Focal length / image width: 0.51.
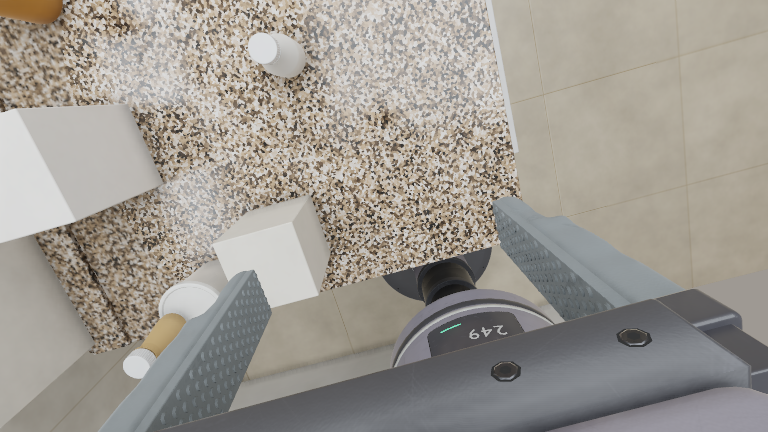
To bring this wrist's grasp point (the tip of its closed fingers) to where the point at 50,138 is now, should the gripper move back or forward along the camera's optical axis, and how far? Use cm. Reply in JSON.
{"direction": "forward", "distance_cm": 27.0}

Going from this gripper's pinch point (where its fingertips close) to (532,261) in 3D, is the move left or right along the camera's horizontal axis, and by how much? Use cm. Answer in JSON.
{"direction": "right", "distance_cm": 5.5}

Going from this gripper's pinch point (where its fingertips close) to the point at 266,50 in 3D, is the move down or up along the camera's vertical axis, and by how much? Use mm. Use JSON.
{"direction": "up", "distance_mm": 211}

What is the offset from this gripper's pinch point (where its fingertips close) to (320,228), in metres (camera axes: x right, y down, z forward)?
(-0.102, 0.001, 0.479)

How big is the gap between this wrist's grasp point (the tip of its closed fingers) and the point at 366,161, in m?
0.473

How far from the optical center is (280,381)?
1764 mm

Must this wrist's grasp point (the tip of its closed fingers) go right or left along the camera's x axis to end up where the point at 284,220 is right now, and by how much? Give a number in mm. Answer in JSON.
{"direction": "left", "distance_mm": 129}

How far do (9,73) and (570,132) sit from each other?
1.585 metres

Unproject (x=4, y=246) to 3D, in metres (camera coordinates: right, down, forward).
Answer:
(-0.574, 0.046, 0.609)

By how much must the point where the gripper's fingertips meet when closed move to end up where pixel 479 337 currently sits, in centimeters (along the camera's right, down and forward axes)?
(14.4, 16.1, 41.3)

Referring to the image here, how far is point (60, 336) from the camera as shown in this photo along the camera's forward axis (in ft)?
2.160

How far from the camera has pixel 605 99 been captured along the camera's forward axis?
1506mm

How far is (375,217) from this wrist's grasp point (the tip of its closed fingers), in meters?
0.488

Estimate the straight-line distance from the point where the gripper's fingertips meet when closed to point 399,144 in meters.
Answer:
0.473

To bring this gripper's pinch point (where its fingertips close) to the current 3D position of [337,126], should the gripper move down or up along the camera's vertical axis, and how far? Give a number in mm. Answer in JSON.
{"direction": "up", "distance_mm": 159}

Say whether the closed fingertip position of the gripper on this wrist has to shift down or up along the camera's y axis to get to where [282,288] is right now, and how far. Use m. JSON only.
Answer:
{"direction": "down", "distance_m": 0.078}

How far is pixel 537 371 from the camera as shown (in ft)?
0.205

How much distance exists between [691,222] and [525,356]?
6.618ft

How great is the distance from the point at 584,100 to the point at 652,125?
11.44 inches

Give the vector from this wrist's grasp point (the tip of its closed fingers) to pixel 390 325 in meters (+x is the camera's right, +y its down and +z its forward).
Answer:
(0.031, 0.462, 1.585)
